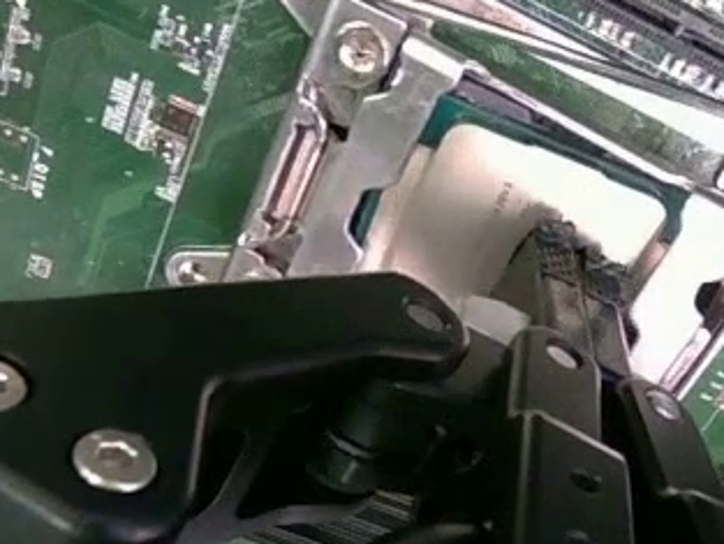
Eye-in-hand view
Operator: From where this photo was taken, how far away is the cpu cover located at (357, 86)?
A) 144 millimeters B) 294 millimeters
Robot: A)
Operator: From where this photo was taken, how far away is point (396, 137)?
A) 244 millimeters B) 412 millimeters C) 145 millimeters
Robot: C)
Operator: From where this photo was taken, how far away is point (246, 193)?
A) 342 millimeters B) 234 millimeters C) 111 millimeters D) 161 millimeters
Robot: D)
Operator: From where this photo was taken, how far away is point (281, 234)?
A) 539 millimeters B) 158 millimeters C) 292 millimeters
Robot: B)
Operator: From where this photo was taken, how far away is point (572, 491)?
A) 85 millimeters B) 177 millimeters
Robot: A)
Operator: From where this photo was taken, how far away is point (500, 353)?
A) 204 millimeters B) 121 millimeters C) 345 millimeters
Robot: B)
